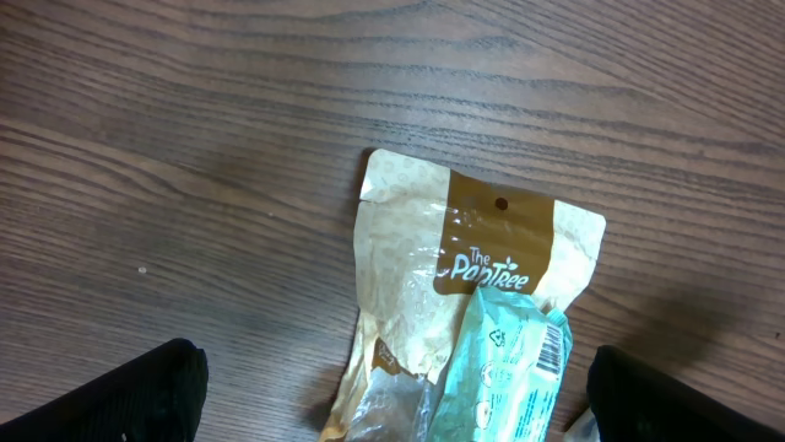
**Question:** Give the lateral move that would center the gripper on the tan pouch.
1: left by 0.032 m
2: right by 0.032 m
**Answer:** 2

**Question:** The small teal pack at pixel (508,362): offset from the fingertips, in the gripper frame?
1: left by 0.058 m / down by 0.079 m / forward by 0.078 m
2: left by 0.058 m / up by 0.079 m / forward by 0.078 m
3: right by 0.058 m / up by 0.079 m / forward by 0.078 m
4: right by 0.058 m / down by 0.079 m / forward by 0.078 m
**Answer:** 4

